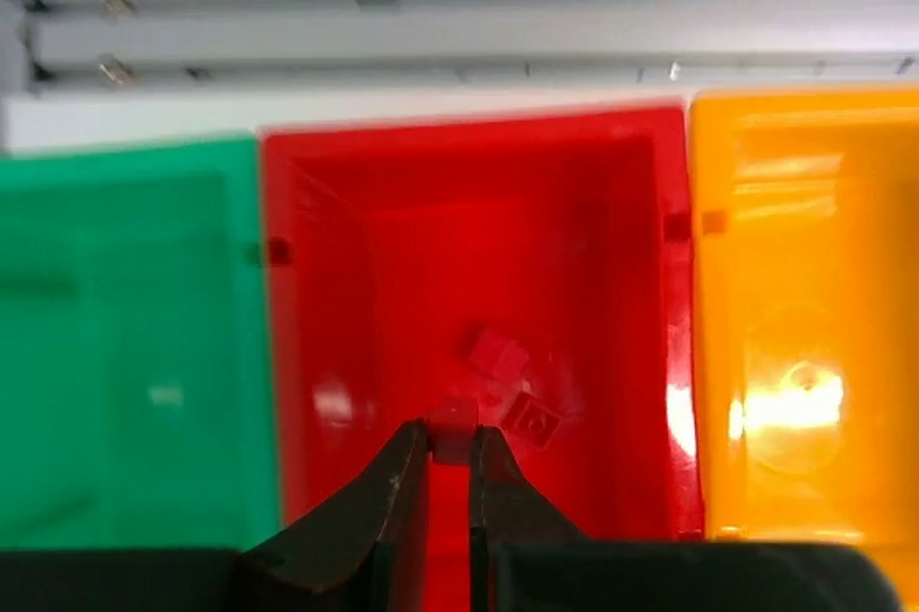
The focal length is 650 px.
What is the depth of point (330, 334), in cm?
20.6
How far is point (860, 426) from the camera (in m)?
0.247
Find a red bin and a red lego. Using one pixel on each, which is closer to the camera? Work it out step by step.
Red bin: at (603, 177), depth ≈ 21.3 cm
Red lego: at (454, 431), depth ≈ 14.3 cm
Depths: 14.3 < 21.3
Closer: red lego
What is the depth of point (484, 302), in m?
0.256
